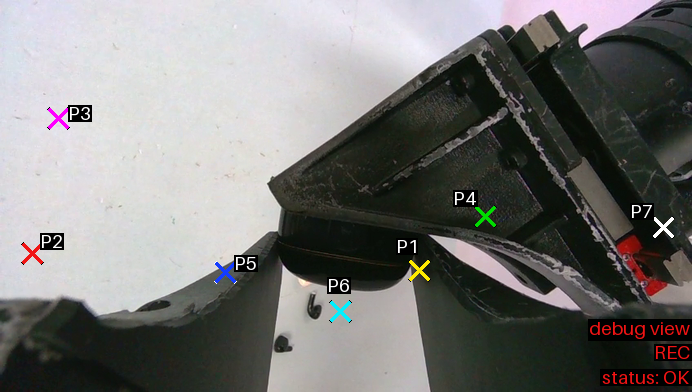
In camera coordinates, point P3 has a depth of 214 mm.
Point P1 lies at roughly 127 mm from the camera.
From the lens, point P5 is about 97 mm away.
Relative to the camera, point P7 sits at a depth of 102 mm.
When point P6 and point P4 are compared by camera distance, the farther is point P6.
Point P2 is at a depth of 217 mm.
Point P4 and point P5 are 84 mm apart.
